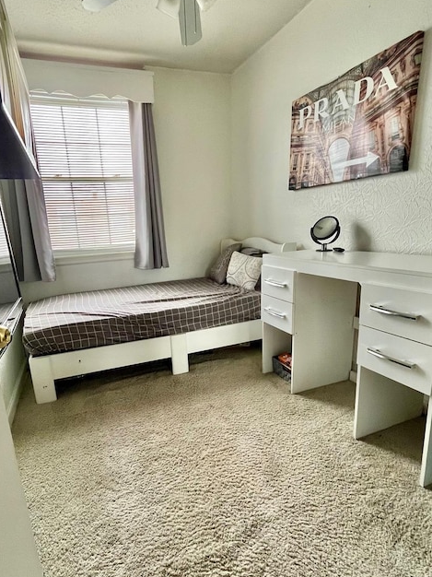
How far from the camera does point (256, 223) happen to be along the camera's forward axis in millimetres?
3141

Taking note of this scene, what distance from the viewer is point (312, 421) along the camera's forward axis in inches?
69.8

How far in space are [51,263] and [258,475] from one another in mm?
2403

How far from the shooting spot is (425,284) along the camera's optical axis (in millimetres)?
1274

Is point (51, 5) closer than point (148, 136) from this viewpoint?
Yes

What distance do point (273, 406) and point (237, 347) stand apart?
972mm

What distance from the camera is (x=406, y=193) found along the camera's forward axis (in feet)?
6.06

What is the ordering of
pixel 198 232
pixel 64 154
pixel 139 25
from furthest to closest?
pixel 198 232, pixel 64 154, pixel 139 25

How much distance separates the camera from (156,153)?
300 centimetres

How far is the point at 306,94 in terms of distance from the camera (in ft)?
7.76

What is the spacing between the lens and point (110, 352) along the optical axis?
2.12 meters

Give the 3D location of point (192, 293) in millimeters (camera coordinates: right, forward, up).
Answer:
(-216, 2700, -56)

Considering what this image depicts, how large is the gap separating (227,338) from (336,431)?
104 centimetres

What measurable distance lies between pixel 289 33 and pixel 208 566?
322 centimetres

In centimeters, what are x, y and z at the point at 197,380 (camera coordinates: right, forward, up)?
(-15, 224, -68)

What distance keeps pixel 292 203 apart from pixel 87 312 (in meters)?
1.84

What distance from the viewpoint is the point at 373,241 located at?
207cm

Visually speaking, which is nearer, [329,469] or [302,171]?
[329,469]

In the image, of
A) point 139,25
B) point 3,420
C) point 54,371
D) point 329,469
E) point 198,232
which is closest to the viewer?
point 3,420

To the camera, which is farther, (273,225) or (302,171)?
(273,225)

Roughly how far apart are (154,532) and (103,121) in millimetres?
3161

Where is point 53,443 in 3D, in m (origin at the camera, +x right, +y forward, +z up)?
(-0.89, 1.57, -0.85)

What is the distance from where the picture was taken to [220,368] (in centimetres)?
242
